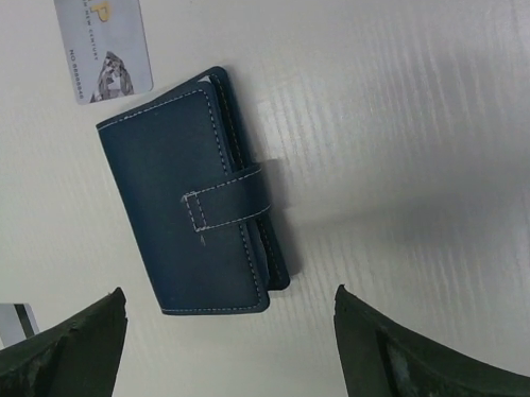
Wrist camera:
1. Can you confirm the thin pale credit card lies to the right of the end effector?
no
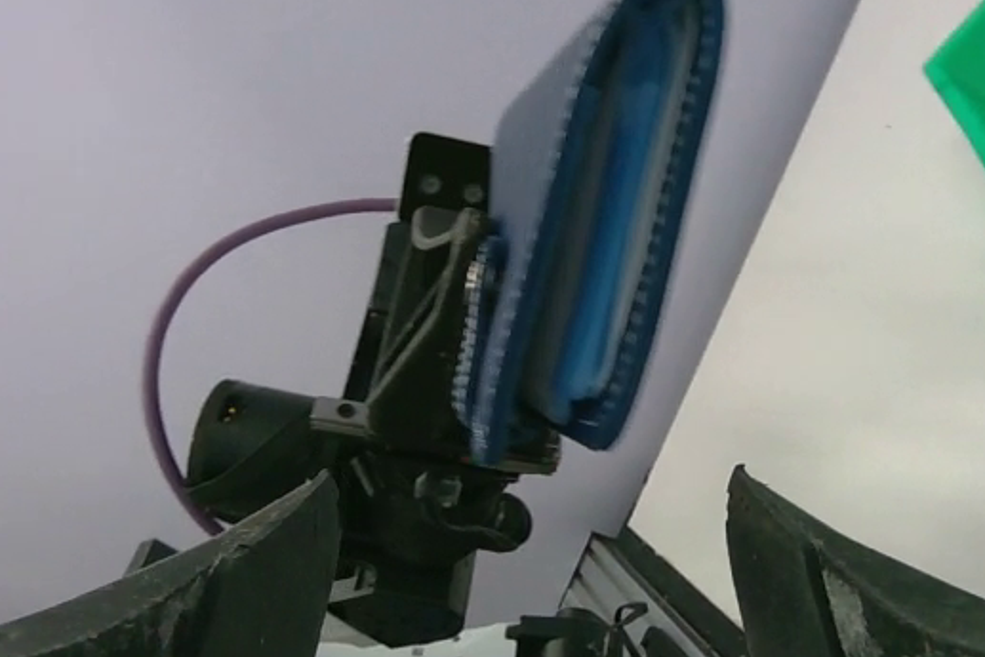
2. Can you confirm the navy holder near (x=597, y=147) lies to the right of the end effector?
yes
